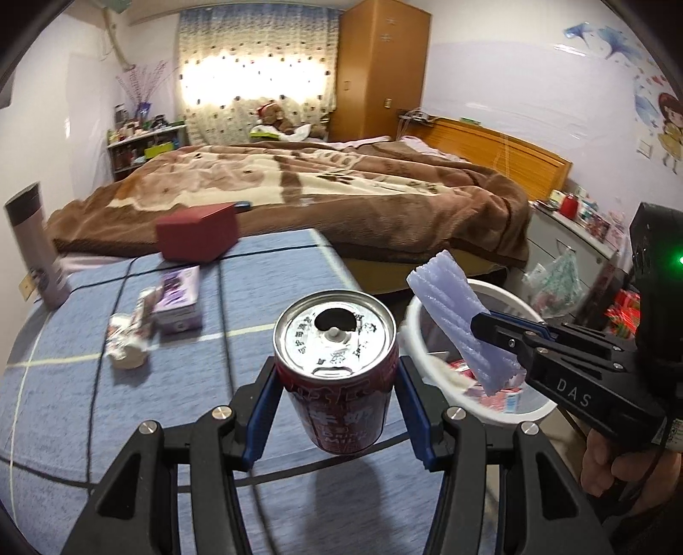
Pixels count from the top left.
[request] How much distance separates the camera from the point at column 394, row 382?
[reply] Roughly 110 millimeters.
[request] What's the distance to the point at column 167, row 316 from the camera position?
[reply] Roughly 230 millimeters.
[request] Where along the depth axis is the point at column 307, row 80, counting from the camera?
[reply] Roughly 1895 millimeters.
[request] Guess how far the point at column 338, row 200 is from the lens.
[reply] Roughly 672 millimeters.
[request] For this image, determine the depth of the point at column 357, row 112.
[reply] Roughly 1749 millimeters.
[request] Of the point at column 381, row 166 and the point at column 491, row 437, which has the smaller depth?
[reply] The point at column 491, row 437.
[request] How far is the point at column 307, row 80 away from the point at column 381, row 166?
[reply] Roughly 1784 millimeters.
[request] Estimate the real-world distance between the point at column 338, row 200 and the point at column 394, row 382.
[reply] Roughly 634 millimeters.
